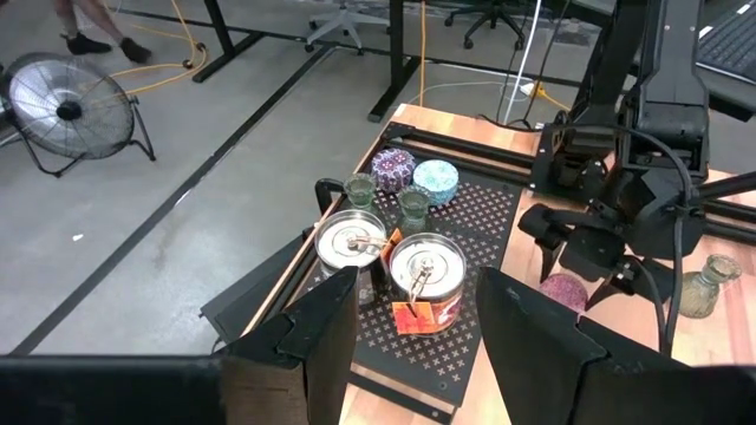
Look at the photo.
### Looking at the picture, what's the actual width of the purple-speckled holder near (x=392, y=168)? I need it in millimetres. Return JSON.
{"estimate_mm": 60}

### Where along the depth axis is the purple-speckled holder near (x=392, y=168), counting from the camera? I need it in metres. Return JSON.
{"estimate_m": 0.541}

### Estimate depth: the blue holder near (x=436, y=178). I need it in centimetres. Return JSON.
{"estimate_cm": 52.5}

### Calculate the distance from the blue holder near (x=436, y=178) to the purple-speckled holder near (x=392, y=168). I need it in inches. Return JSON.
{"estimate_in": 2.5}

